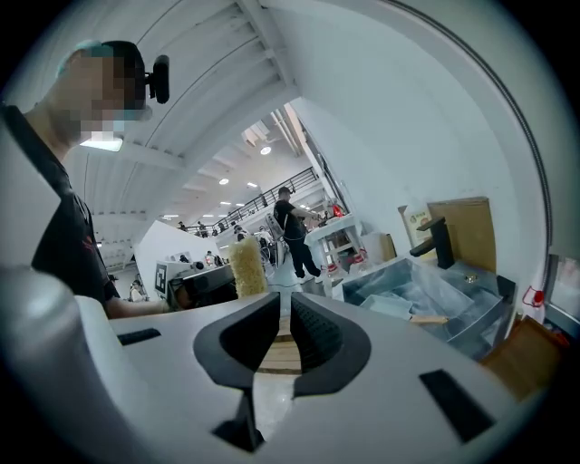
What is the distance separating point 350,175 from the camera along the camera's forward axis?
4.879 ft

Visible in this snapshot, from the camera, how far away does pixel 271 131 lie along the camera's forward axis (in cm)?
494.2

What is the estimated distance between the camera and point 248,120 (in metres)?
1.529

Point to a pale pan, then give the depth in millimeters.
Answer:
(387, 306), 448 millimeters

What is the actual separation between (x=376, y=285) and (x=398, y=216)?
513 millimetres

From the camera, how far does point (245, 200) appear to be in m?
6.531

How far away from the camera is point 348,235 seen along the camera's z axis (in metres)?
1.523

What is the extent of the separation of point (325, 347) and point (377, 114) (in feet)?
2.806

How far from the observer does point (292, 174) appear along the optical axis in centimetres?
624.8

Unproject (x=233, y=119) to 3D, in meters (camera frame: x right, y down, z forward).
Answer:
(-0.725, -1.462, 1.487)

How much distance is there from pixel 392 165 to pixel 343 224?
0.890 metres

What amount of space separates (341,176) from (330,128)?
848 millimetres

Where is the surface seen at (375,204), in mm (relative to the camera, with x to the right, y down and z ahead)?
(803, -214, 1113)

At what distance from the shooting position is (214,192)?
18.824 ft

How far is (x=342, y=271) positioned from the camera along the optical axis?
117.8 centimetres

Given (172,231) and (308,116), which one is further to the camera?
(172,231)

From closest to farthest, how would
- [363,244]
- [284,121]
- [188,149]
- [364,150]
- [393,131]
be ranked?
[393,131], [364,150], [363,244], [188,149], [284,121]

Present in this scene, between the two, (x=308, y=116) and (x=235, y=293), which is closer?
(x=235, y=293)
